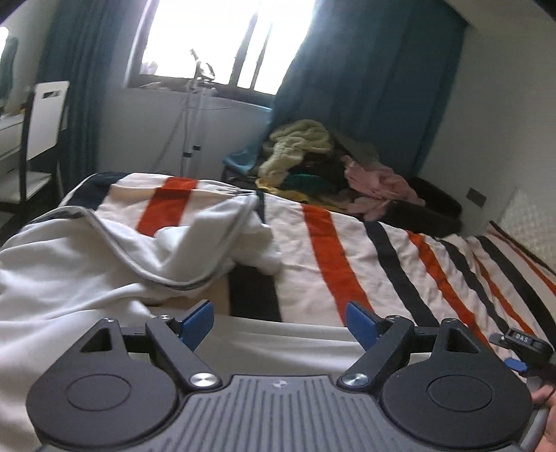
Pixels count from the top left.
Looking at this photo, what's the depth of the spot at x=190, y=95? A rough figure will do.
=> 1.36m
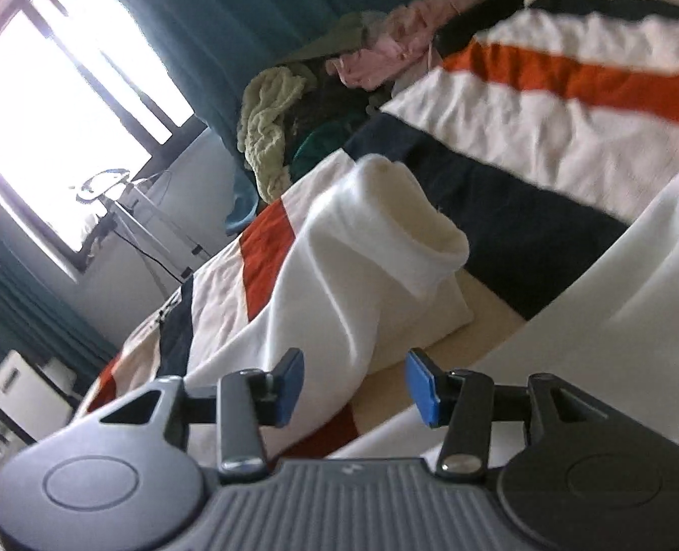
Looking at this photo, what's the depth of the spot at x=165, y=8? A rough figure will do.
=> 1.18m
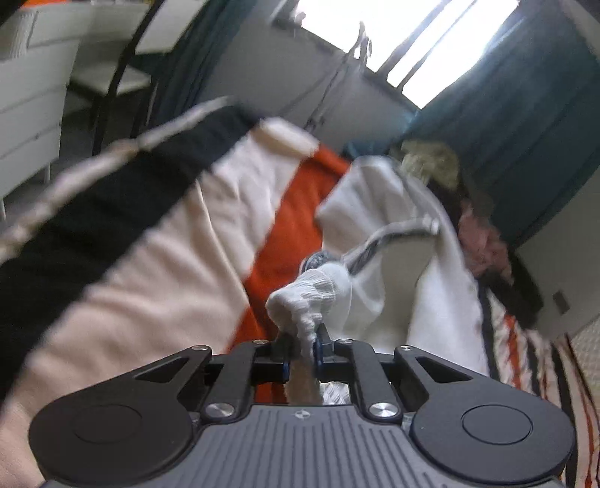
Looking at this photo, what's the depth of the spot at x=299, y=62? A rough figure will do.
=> 1.36m
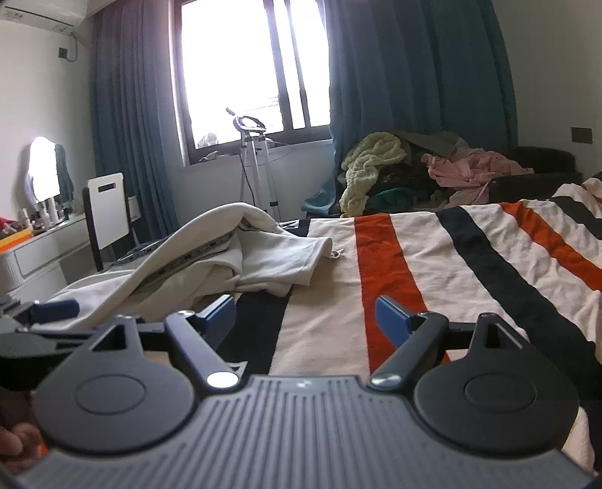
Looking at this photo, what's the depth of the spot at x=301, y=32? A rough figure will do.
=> 1.65m
